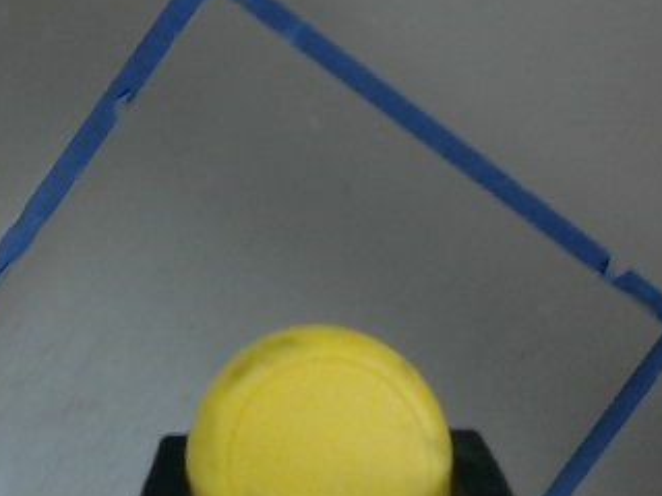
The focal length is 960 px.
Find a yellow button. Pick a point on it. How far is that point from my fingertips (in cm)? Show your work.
Where the fingertips would meet: pixel (315, 493), depth ~ 16.0 cm
Yellow button: pixel (319, 443), depth ~ 14.1 cm
Forward = object depth - fingertip depth = 14.1 - 16.0 = -1.9 cm
Right of the fingertips ~ -0.1 cm
Down from the fingertips ~ -1.4 cm
Straight-line distance = sqrt(forward**2 + right**2 + down**2) = sqrt((-1.9)**2 + (-0.1)**2 + (-1.4)**2) = 2.4 cm
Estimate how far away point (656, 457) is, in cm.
40.8
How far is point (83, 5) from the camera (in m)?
0.356
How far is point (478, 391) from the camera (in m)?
0.395
